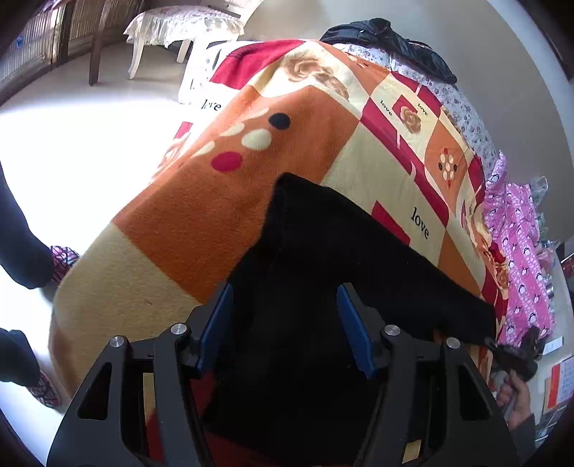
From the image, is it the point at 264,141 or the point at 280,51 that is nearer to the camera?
the point at 264,141

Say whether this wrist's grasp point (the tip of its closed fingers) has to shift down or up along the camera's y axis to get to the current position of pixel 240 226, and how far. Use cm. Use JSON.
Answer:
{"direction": "up", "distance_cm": 4.1}

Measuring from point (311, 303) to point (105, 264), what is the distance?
158mm

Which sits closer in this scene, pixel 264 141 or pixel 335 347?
pixel 335 347

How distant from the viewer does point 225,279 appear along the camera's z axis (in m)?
0.156

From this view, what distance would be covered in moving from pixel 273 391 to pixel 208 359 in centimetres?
8.1

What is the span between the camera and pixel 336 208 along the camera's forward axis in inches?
8.71

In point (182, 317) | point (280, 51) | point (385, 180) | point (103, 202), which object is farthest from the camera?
point (103, 202)

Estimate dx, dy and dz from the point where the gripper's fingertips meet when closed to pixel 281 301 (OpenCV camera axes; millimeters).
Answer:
(-2, 16, 28)

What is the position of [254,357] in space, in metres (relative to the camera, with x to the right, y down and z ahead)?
(-0.020, 0.084, 0.131)

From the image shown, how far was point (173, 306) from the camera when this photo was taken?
0.415 ft

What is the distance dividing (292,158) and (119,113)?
3.648ft

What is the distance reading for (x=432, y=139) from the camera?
24.59 inches

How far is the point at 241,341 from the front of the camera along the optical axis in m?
0.137

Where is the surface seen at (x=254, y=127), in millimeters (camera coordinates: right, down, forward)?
(-36, -128, 243)

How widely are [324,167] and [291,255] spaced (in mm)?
140

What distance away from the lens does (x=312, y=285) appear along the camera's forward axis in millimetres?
174

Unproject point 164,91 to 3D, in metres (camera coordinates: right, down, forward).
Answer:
(-0.679, -0.804, 0.917)

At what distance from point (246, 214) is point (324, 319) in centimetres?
10.9

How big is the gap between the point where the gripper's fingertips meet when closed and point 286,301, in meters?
0.034

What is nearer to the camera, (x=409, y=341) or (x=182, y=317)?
(x=409, y=341)

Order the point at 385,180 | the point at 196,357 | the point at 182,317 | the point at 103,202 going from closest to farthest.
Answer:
1. the point at 196,357
2. the point at 182,317
3. the point at 385,180
4. the point at 103,202

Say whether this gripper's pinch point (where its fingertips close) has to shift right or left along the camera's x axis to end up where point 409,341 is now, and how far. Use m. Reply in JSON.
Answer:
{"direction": "right", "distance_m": 0.047}

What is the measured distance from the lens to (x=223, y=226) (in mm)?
173

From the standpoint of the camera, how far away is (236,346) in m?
0.134

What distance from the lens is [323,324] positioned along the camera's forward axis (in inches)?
6.25

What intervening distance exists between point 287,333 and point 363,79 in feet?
2.349
